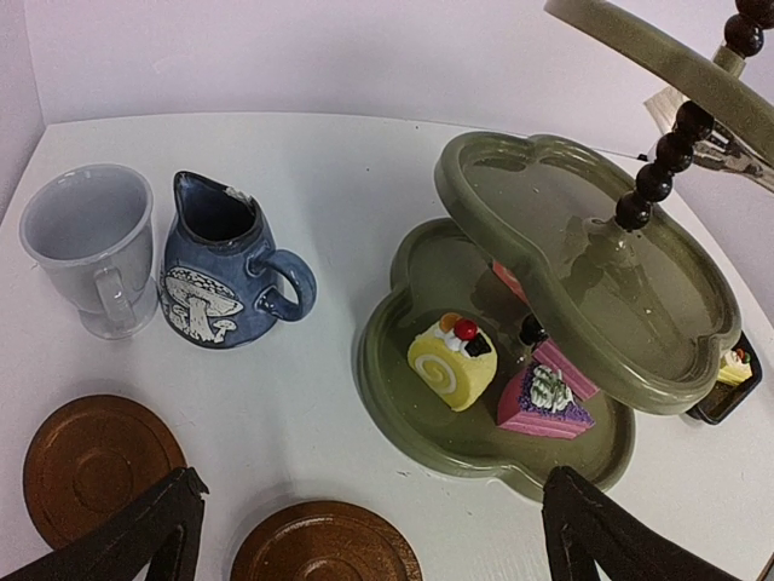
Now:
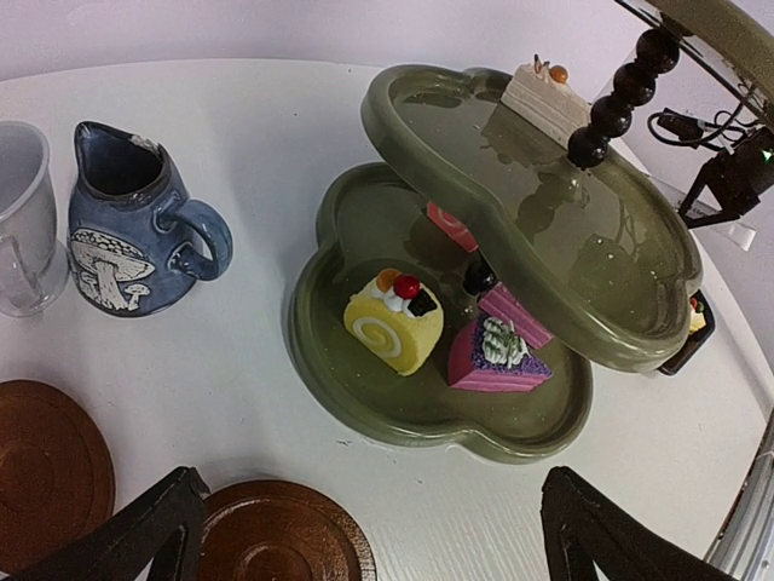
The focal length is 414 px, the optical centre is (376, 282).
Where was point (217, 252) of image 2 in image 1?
[303, 297]
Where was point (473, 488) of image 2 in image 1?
[518, 522]
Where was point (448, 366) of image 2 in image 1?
[497, 407]
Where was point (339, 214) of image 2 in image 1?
[408, 266]
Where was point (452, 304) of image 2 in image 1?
[509, 353]
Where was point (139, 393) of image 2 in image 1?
[220, 417]
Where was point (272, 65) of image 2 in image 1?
[345, 121]
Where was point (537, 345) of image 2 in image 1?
[584, 396]
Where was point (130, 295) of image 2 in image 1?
[217, 329]
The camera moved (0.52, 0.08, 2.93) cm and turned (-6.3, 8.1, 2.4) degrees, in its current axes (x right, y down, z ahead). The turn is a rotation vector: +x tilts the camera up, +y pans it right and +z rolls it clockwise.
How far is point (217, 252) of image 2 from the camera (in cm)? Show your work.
In image 1: (303, 297)
Lens distortion: too large to triangulate
Estimated depth ≈ 20.0 cm
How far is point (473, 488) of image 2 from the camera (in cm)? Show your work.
In image 1: (518, 522)
Lens distortion: too large to triangulate
Estimated depth ≈ 24.2 cm
